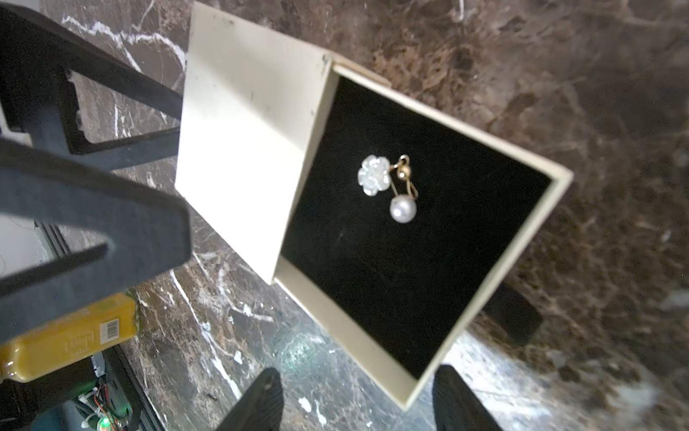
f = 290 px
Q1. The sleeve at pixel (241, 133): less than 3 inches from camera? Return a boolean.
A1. False

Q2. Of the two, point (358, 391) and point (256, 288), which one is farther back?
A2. Looks like point (256, 288).

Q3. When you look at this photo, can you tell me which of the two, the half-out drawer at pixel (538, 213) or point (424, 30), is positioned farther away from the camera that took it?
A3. Point (424, 30) is further away.

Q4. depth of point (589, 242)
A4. Around 3.2 inches.

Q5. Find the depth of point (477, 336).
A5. It's about 4.1 inches away.

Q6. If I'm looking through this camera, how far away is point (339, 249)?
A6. I'd estimate 4.3 inches.

